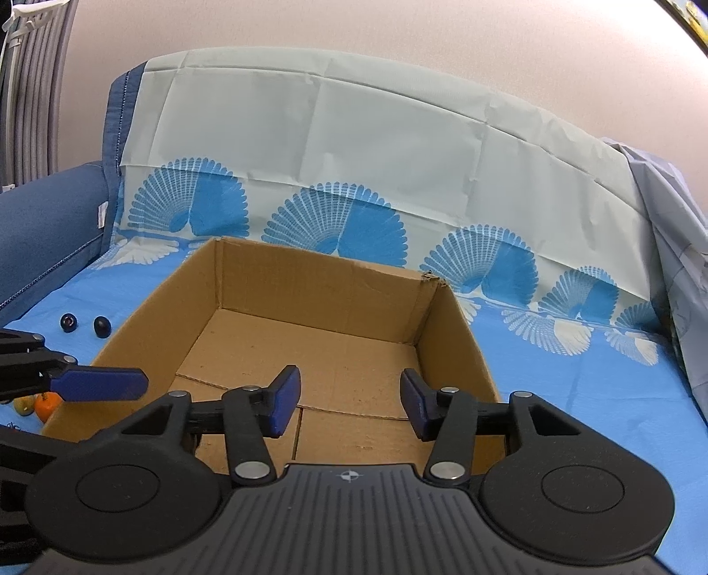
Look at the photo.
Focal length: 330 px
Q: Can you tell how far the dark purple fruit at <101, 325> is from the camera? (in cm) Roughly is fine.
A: Roughly 34 cm
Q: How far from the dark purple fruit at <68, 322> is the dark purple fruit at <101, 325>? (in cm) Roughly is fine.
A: Roughly 6 cm
